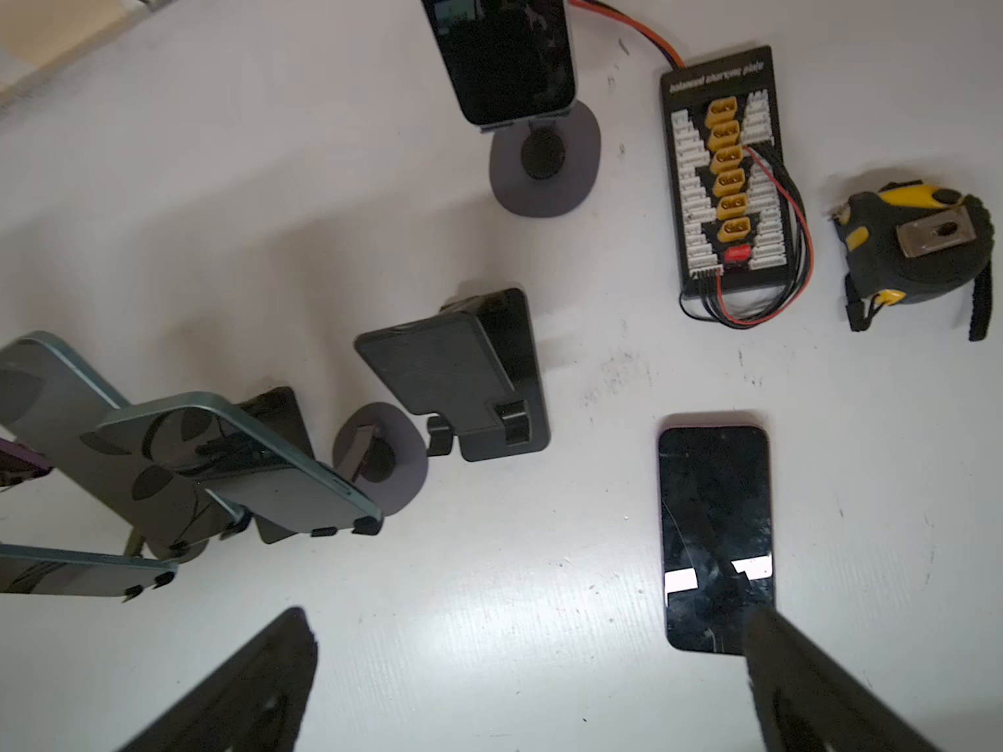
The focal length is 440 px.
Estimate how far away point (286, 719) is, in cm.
8.6
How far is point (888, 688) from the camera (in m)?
0.281
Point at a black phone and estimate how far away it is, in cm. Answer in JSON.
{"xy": [503, 42], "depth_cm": 22.9}
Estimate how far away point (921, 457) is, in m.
0.274
